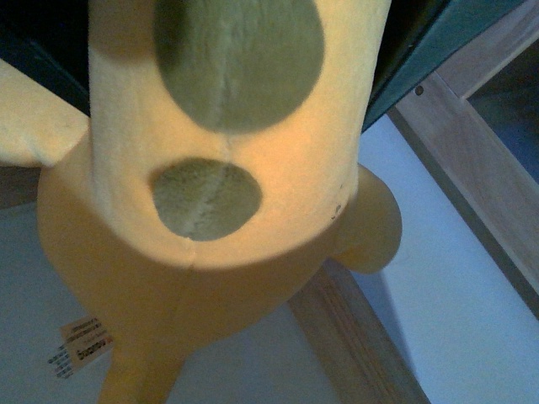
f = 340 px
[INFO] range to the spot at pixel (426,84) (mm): 406
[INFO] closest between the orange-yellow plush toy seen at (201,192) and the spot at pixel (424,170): orange-yellow plush toy seen at (201,192)
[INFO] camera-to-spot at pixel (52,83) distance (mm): 72
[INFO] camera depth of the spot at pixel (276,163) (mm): 66
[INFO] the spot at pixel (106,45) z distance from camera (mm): 64
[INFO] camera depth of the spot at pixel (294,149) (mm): 66
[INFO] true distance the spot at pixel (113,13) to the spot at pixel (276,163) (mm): 41
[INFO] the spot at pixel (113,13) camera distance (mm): 61
